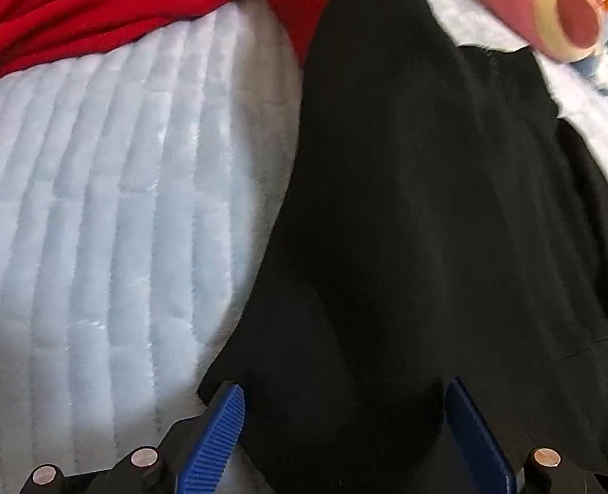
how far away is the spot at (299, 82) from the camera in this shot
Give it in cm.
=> I'd say 19.7 cm.
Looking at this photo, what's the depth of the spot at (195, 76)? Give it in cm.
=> The spot at (195, 76) sits about 17.8 cm away.
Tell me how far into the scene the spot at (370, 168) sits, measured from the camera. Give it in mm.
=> Looks like 132 mm.
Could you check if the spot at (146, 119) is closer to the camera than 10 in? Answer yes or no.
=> yes
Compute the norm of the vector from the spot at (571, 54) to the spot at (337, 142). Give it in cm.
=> approx 78.8 cm
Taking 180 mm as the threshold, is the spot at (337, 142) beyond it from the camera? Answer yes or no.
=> no
